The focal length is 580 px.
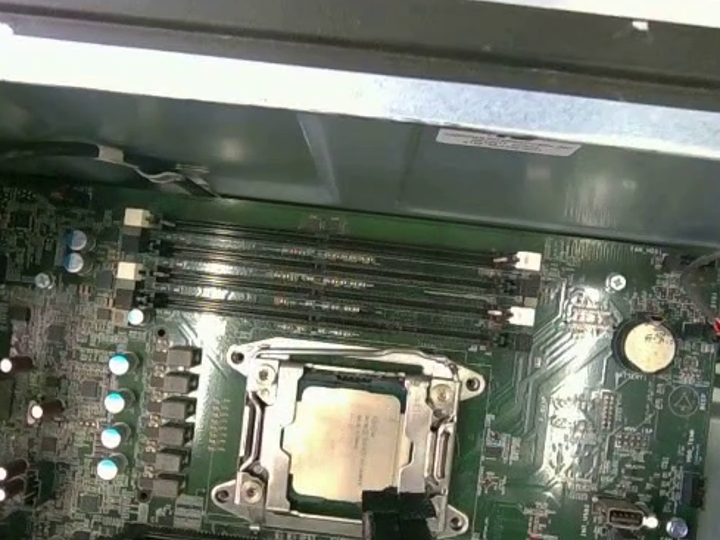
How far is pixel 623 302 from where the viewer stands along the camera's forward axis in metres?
0.234

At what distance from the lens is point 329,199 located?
223 mm

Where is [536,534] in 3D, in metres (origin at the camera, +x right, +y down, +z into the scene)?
(0.072, 0.107, 0.230)

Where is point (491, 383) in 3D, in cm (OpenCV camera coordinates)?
(5.3, 4.6, 23.3)

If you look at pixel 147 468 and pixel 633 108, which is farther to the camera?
pixel 147 468

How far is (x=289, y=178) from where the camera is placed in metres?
0.205

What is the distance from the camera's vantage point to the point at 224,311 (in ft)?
0.772

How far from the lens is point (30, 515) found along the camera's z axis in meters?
0.233

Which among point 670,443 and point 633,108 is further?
point 670,443

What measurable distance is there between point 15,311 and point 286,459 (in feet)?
0.417

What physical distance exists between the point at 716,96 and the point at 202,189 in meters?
0.190

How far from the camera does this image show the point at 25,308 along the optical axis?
238 millimetres

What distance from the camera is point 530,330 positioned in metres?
0.219

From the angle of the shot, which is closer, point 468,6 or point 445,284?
point 468,6

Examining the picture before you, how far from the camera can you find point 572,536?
23.0cm

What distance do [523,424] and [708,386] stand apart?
3.04 inches

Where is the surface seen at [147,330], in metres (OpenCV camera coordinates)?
(-0.087, 0.025, 0.237)

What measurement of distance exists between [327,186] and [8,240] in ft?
0.460

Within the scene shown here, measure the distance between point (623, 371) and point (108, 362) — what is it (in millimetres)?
210

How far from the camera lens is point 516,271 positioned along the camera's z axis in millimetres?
222

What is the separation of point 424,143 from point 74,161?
0.132 metres
